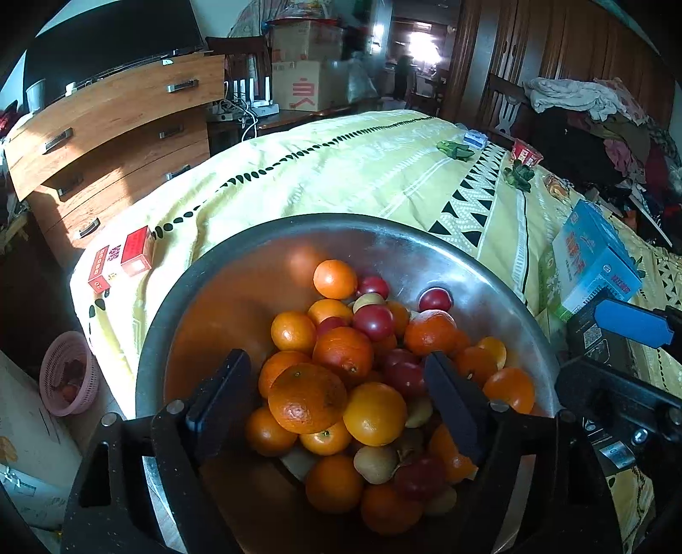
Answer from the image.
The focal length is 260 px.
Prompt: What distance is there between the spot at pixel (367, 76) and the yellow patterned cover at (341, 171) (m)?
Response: 1.687

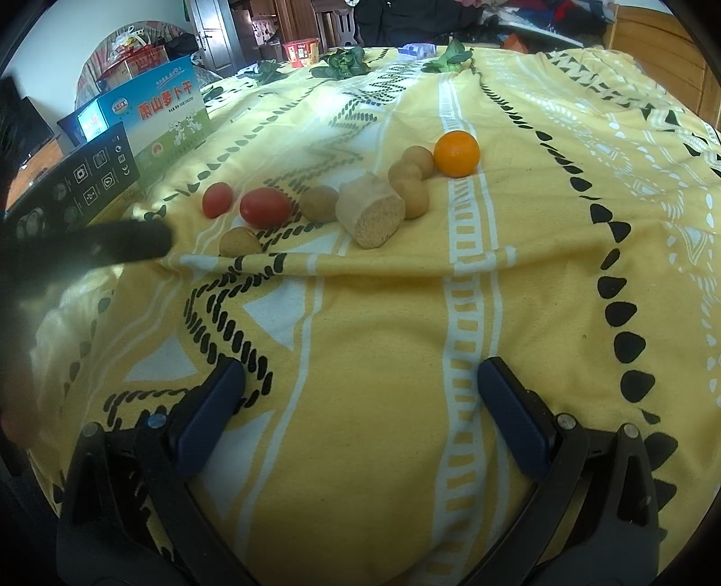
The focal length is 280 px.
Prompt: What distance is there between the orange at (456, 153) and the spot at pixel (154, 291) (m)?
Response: 0.217

